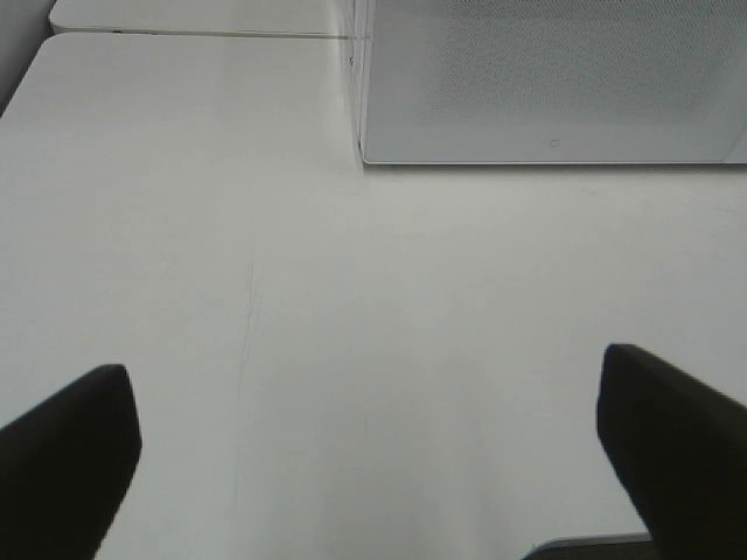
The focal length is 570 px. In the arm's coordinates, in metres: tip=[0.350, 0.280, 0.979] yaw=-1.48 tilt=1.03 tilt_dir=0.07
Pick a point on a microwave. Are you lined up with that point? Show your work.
Microwave: pixel (460, 81)
Going straight down, the gripper lands: below the picture
Error right in the picture ≈ 0.081 m
Error up in the picture ≈ 0.349 m
Picture right, in the arm's axes = (cos(yaw), sin(yaw)) = (cos(-1.48), sin(-1.48)) = (0.091, -0.996)
Picture up, in the arm's axes = (-sin(yaw), cos(yaw)) = (0.996, 0.091)
Move = error right × picture right + error up × picture up = 0.081 × (0.091, -0.996) + 0.349 × (0.996, 0.091) = (0.355, -0.049) m
Goal = tip + move = (0.350, 0.280) + (0.355, -0.049) = (0.705, 0.231) m
Length of the move = √(0.355² + (-0.049)²) = 0.358 m
Lined up (within 0.02 m)? 0.358 ≥ 0.02, so no
